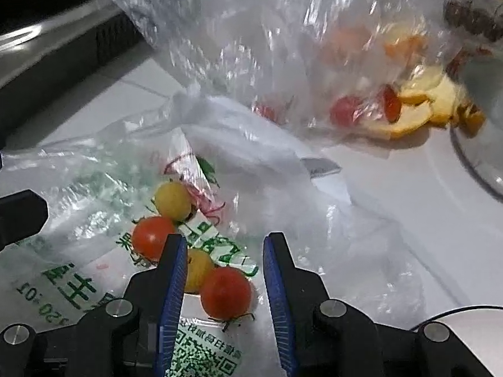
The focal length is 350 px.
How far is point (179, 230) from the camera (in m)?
0.224
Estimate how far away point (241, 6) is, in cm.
25.1
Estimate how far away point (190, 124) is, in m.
0.218
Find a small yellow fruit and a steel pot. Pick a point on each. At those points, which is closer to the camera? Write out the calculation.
Small yellow fruit: at (172, 199), depth ~ 22.3 cm
Steel pot: at (502, 143), depth ~ 19.7 cm
Comparison: 19.7 < 22.3
Closer: steel pot
